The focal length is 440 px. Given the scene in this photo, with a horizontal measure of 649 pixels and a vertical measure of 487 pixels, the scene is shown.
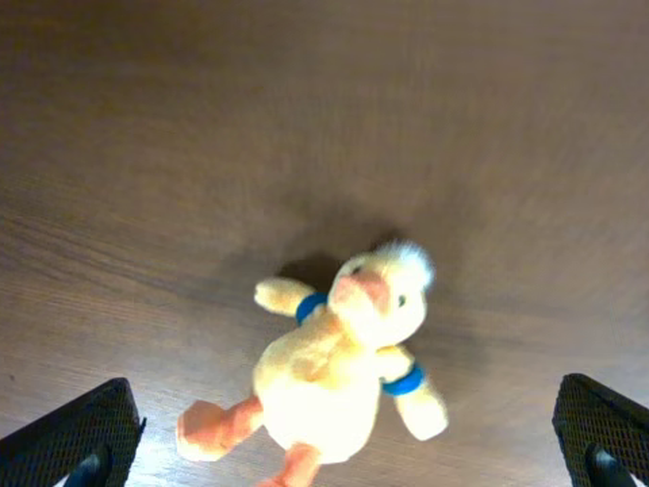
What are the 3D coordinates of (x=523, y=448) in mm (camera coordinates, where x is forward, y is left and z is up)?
(243, -115, -118)

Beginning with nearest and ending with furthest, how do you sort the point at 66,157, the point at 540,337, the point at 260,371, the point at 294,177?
1. the point at 260,371
2. the point at 540,337
3. the point at 294,177
4. the point at 66,157

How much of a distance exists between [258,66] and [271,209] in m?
0.09

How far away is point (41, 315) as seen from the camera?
0.31 meters

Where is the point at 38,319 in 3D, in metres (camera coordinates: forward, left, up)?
(0.315, 0.198, -0.053)

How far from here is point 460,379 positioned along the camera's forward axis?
0.822 feet

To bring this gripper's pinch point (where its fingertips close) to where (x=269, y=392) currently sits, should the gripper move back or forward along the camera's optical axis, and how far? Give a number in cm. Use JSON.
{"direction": "forward", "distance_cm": 11.5}

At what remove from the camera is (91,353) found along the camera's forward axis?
30.5 centimetres

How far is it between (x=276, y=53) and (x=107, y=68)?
11.8 cm

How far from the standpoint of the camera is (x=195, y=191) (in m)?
0.29

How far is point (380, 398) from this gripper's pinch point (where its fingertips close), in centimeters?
17.9

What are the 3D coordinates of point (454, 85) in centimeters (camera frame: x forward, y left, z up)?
(24.9, -7.5, 9.1)

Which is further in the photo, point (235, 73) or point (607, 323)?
point (235, 73)

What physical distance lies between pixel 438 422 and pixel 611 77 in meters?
0.21

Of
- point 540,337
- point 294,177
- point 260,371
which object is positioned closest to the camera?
point 260,371

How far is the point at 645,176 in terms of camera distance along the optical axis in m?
0.23

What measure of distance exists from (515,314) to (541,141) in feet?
0.32

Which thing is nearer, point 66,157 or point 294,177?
point 294,177

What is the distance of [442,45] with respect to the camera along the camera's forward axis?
0.819 feet

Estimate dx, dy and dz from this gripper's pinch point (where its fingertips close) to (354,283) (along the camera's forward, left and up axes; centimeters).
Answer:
(10.6, -0.9, 1.6)

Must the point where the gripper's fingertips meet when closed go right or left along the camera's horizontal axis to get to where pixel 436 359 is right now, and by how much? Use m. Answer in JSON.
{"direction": "right", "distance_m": 0.060}

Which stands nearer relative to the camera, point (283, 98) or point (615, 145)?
point (615, 145)

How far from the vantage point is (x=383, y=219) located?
0.851 feet

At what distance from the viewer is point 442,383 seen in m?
0.25

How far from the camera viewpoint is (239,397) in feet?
0.92

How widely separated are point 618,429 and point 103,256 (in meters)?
0.30

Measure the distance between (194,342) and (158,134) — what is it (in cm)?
13.7
